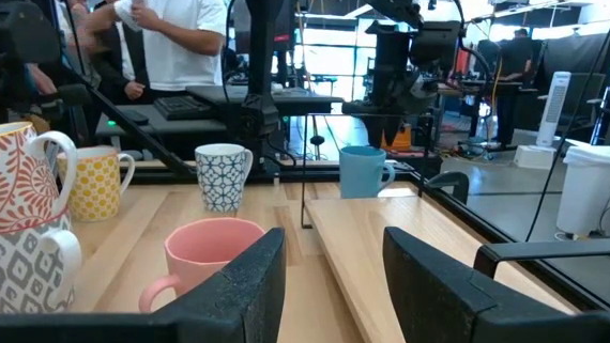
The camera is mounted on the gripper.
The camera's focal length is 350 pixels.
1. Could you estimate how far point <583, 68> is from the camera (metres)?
Point <583, 68> sits about 4.170 m away.
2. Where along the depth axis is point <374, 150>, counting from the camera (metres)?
About 0.647 m.
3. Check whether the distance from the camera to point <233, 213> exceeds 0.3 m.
Yes
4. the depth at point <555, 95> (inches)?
The depth is 160.5 in.
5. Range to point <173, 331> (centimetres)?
3.4 cm from the camera.
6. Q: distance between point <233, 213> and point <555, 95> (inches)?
The distance is about 188.1 in.
